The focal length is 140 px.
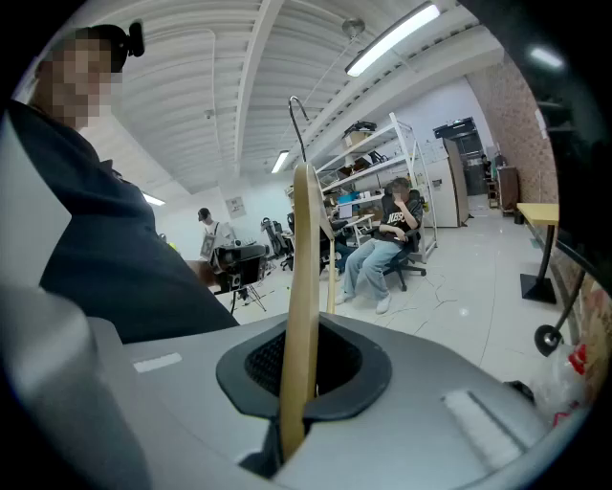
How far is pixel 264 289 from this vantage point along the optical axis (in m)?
2.541

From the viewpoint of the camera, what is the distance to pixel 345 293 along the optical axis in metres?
1.590

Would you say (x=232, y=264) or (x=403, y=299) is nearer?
(x=232, y=264)

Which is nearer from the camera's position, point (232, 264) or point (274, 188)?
point (232, 264)

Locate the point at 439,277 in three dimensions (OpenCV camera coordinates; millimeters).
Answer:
(1520, 391, 1298)

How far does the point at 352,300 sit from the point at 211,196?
4.332 meters

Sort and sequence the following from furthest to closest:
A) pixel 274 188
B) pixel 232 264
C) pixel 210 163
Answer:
pixel 274 188 → pixel 210 163 → pixel 232 264

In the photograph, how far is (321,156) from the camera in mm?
3711

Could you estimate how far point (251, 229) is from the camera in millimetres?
4162

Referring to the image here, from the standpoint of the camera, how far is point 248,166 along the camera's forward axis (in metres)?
3.642

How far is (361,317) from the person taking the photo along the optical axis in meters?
1.299

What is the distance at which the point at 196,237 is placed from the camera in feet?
11.215

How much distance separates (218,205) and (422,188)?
4.626 m

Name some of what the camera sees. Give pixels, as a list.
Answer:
- yellow-topped pedestal table (536, 213)
- pale wooden clothes hanger (304, 258)

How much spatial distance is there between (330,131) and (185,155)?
122.97 inches

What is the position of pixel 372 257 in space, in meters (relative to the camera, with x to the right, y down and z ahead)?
(0.598, 0.136, 1.259)

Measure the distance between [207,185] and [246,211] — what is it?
1404 mm

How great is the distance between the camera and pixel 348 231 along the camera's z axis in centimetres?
265.3
